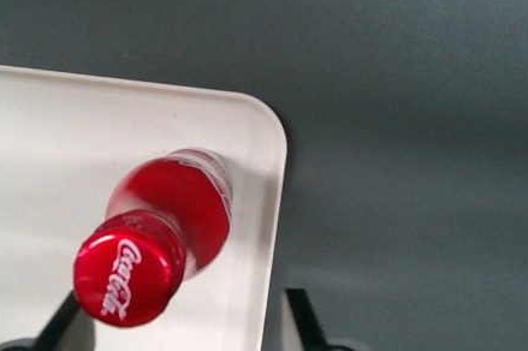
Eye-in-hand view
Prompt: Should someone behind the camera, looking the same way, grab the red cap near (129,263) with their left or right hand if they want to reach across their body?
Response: right

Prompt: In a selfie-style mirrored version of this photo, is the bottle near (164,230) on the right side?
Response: yes

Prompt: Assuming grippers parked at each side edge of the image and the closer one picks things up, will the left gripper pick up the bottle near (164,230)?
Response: yes

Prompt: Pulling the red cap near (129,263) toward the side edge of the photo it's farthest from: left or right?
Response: right

